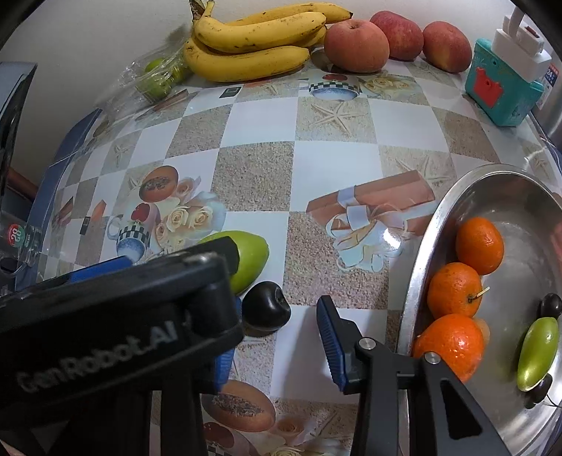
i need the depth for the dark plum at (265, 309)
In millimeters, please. 116
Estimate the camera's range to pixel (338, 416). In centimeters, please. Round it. 10
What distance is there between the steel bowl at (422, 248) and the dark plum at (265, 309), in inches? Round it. 3
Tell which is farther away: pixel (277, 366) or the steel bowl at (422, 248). pixel (277, 366)
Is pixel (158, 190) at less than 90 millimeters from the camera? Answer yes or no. No
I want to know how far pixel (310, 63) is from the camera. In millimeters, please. 225
